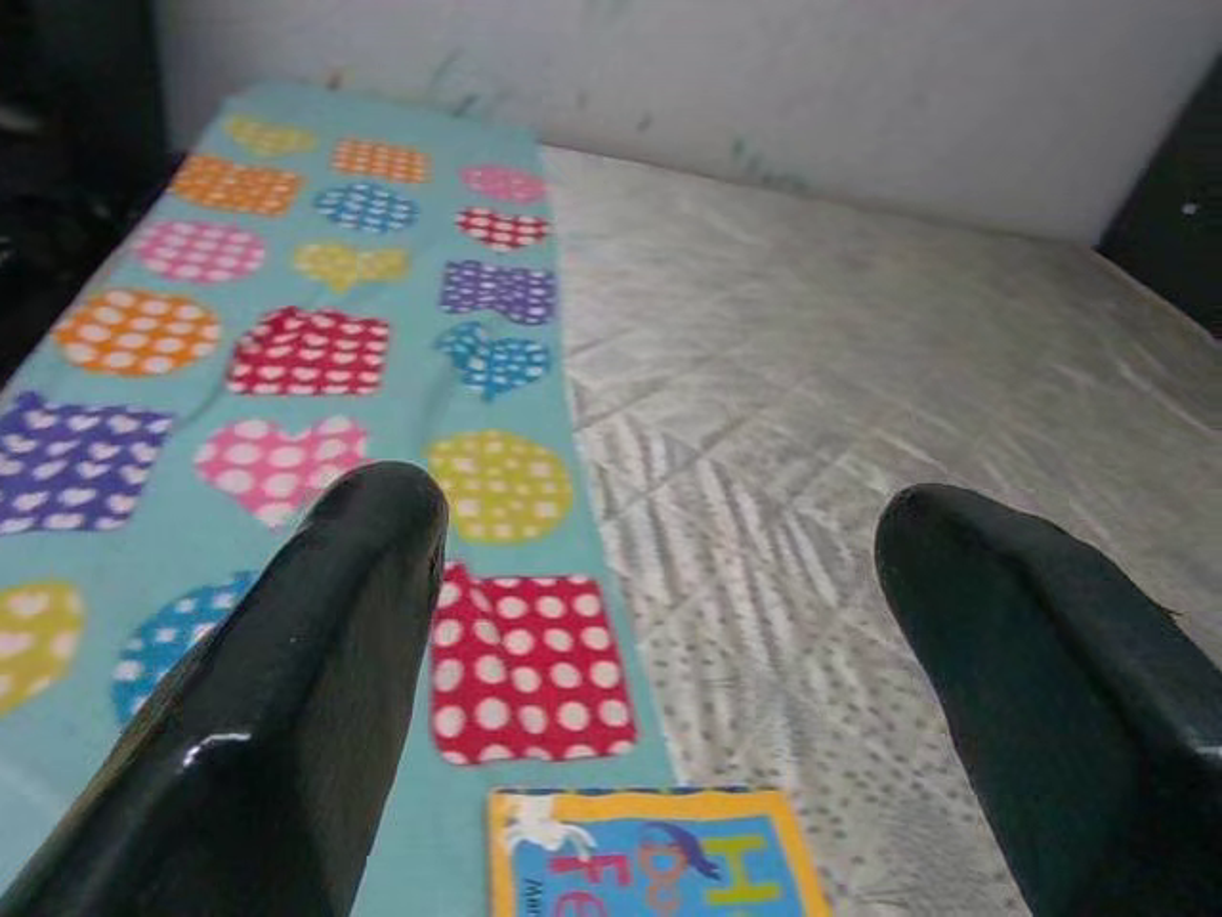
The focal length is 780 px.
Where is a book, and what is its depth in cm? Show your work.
Location: (659, 854)
Edges: (489, 853), (808, 853)
Size in pixels = 808 − 489 = 319 px
Actual size ≈ 18.6 cm
Depth = focal length × actual size ÷ size in pixels = 780 × 18.6 ÷ 319 = 45.5 cm
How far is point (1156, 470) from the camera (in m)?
0.965
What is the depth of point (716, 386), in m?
0.862
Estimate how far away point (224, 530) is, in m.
0.540
